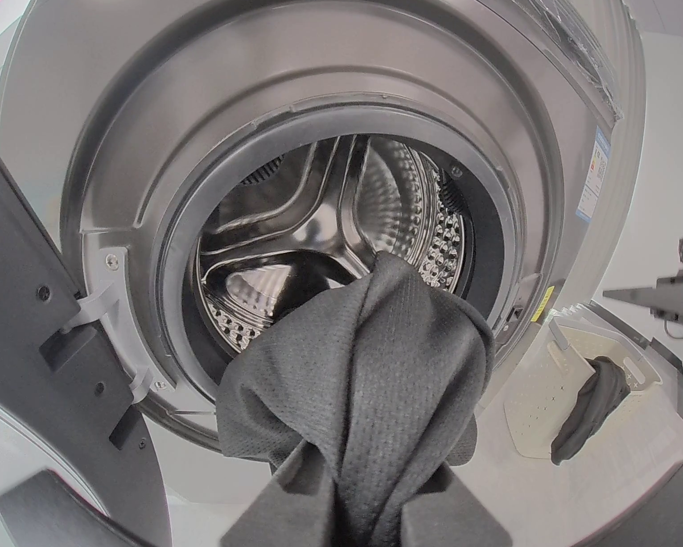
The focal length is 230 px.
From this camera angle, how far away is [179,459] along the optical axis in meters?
0.20

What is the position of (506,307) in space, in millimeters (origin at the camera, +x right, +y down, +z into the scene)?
(190, 38, 226)

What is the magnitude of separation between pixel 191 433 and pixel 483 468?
0.66 metres

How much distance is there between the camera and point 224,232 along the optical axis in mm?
404

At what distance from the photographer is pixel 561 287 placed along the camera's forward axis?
23.9cm

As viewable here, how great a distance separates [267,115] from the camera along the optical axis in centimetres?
10.3

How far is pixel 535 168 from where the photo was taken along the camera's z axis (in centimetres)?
15.2

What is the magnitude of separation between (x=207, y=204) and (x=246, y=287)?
1.218 feet

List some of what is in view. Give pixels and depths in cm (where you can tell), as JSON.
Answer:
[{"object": "dark cloth", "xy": [590, 408]}, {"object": "drum", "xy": [315, 228], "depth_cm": 42.6}]

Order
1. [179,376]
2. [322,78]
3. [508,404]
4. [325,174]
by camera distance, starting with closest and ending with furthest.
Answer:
[322,78] < [179,376] < [325,174] < [508,404]

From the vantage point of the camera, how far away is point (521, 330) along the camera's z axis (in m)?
0.25

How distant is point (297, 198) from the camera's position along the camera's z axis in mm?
396

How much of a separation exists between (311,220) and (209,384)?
12.37 inches

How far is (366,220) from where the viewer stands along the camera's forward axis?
0.45 m

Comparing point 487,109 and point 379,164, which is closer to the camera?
point 487,109

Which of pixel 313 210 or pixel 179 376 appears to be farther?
pixel 313 210

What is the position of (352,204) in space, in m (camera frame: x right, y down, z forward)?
(0.019, -0.129, 0.423)

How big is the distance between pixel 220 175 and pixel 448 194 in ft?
0.64
